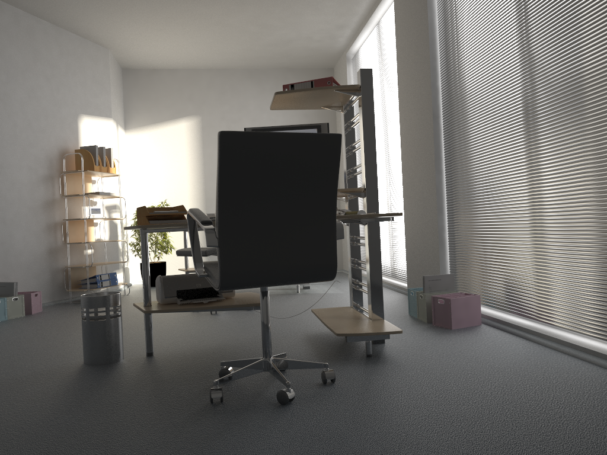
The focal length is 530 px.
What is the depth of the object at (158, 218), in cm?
311.9
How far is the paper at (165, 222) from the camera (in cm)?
311.8
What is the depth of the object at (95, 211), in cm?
576.5
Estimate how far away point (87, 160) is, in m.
5.660
